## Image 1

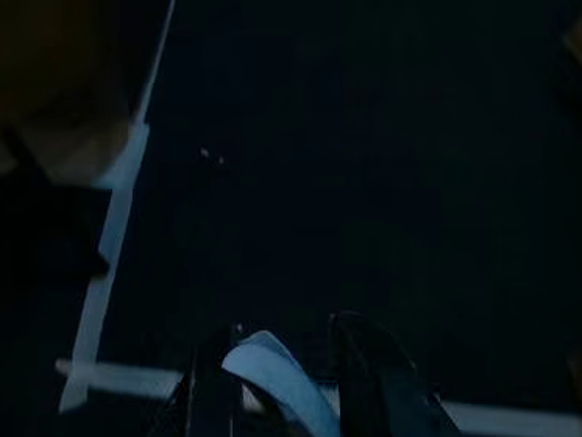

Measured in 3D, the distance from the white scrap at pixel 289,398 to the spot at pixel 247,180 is 0.844 meters.
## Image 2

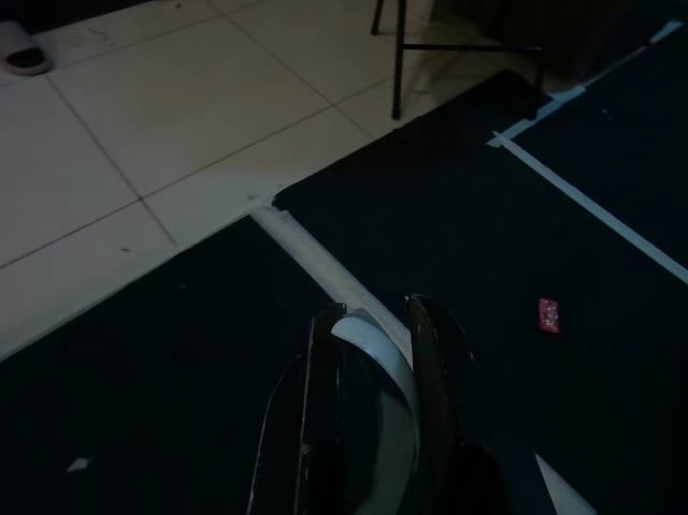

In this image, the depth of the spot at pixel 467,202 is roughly 0.975 meters.
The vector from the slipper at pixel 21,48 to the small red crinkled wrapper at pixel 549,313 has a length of 1.396 meters.
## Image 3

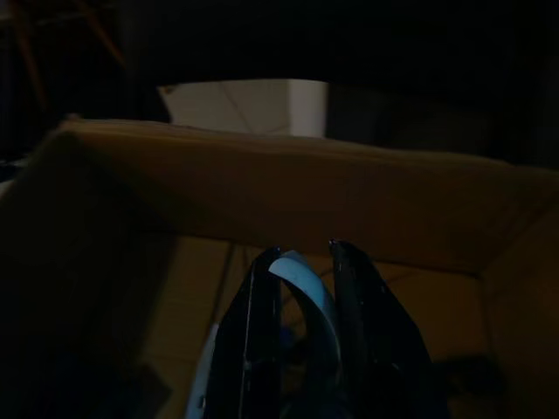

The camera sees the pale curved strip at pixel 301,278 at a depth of 0.086 meters.
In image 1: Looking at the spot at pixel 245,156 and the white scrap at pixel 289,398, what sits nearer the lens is the white scrap at pixel 289,398.
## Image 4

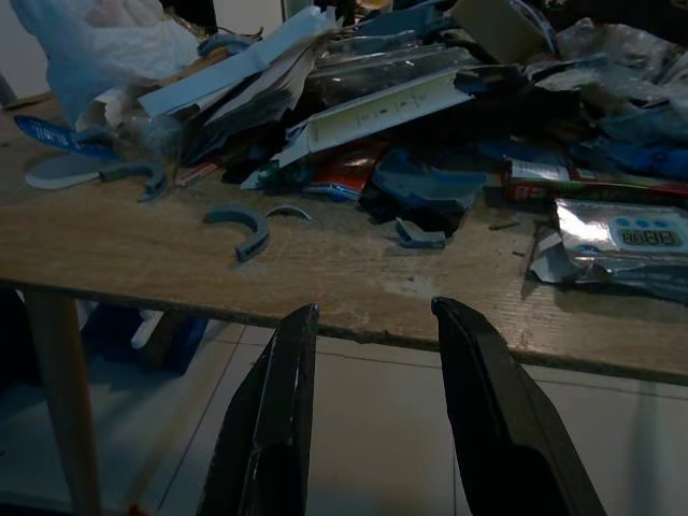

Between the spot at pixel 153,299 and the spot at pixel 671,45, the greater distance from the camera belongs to the spot at pixel 671,45.
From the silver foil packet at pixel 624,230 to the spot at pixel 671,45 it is 0.158 meters.
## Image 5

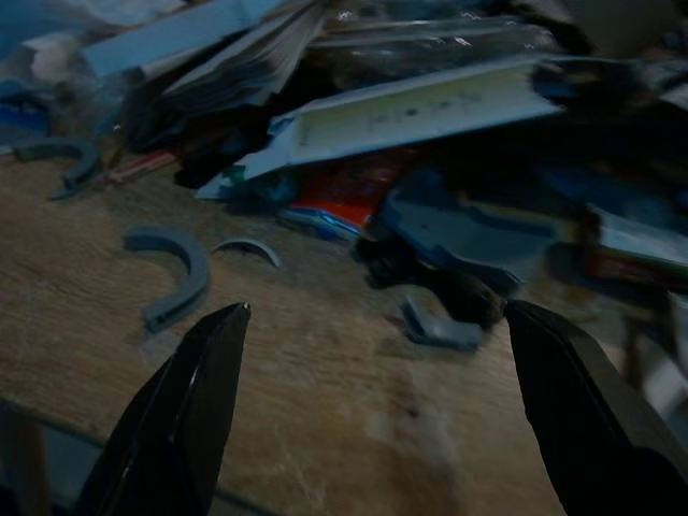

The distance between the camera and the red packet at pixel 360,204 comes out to 0.224 meters.
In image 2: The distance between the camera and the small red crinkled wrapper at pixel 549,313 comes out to 0.836 meters.
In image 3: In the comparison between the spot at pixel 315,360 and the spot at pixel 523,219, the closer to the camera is the spot at pixel 315,360.
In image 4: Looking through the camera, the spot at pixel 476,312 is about 0.100 meters away.
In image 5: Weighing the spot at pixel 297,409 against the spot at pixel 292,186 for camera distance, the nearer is the spot at pixel 297,409.
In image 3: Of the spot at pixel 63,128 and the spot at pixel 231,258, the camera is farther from the spot at pixel 231,258.
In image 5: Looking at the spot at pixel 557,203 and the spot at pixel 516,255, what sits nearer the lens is the spot at pixel 516,255.
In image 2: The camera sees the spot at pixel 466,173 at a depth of 1.024 meters.
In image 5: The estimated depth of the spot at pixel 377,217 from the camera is 0.223 meters.
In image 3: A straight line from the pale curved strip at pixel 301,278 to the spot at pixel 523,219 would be 0.265 meters long.
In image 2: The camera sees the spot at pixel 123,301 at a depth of 0.816 meters.
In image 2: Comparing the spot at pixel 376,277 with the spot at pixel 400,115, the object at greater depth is the spot at pixel 400,115.
